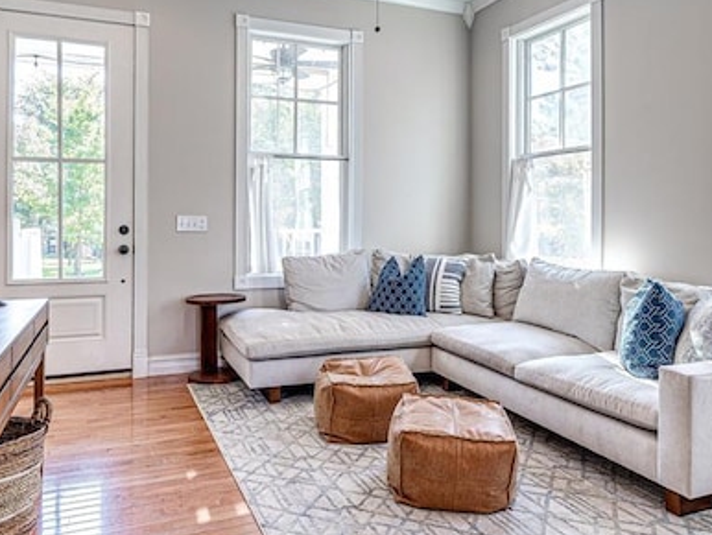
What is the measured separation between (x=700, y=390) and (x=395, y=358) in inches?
63.2

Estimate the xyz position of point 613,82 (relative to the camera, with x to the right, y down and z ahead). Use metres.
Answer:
(1.64, -1.19, 3.68)

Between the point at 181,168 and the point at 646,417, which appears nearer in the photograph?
the point at 646,417

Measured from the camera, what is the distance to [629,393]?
2.52 m

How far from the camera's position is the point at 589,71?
3.95 metres

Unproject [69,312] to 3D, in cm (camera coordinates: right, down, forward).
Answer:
(-194, 29, 405)

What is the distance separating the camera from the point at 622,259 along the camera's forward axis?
3728mm

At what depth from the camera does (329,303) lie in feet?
14.2

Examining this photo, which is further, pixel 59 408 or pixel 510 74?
pixel 510 74

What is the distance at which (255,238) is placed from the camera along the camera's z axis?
14.7 ft

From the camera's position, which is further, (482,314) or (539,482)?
(482,314)

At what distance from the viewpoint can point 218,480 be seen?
2693mm

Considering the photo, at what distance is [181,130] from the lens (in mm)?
4212

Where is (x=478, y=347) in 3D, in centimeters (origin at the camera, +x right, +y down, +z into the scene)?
(70, 45, 345)

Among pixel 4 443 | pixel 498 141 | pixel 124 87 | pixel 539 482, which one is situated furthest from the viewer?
pixel 498 141

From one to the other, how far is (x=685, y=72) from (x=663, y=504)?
2249mm

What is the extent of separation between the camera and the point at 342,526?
230 centimetres

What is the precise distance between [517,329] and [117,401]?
2519 millimetres

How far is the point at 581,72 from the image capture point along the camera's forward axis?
159 inches

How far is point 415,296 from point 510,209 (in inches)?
43.6

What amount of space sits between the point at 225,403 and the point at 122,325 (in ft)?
3.44

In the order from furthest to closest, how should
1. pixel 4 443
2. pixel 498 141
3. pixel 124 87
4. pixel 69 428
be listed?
pixel 498 141 > pixel 124 87 > pixel 69 428 > pixel 4 443

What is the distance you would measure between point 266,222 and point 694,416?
310 centimetres
